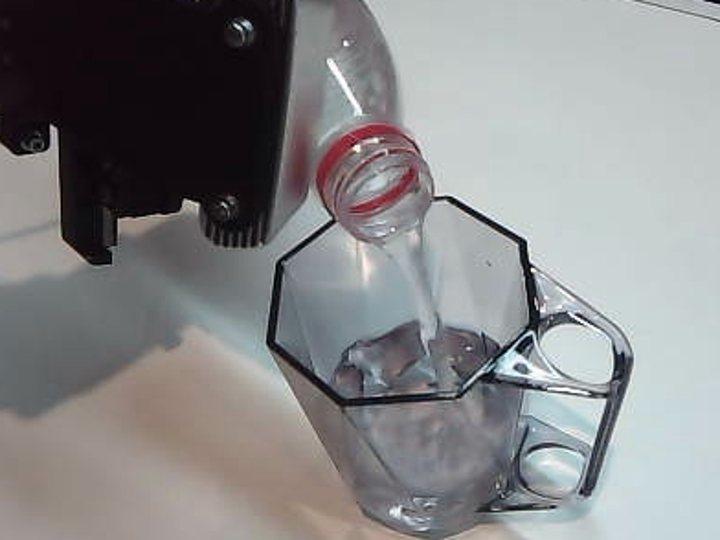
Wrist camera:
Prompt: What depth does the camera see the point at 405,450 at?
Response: 24.6 centimeters

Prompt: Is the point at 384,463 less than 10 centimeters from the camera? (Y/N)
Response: N

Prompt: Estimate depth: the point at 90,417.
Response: 35.6 centimeters

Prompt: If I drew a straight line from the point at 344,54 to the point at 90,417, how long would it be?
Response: 20.7 centimeters

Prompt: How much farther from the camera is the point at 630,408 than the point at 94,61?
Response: 8.8 centimeters

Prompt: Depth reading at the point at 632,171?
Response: 40.6 centimeters

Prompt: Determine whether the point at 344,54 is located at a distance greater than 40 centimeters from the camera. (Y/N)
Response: N

